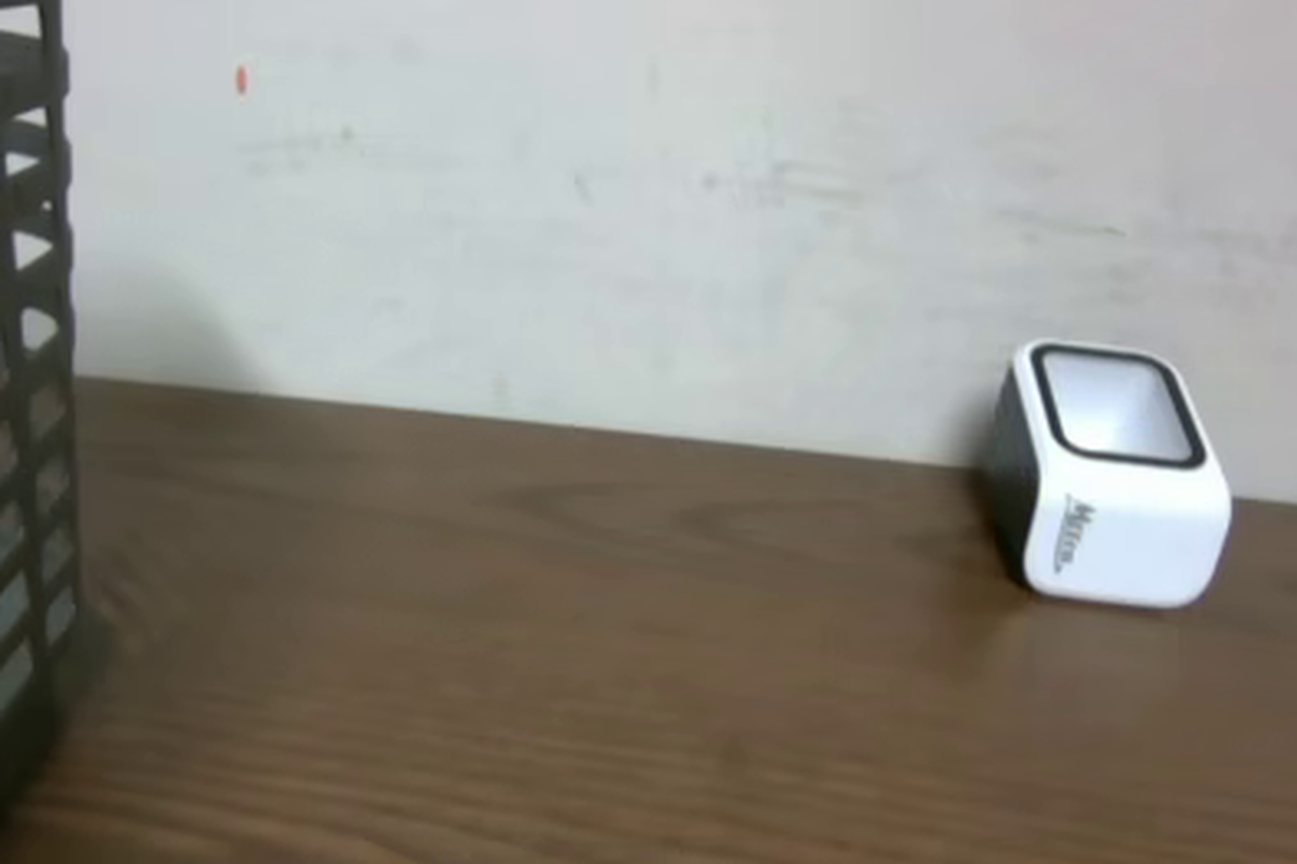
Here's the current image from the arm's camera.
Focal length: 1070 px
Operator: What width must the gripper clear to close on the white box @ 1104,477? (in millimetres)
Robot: 112
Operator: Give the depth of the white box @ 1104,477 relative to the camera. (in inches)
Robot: 18.4
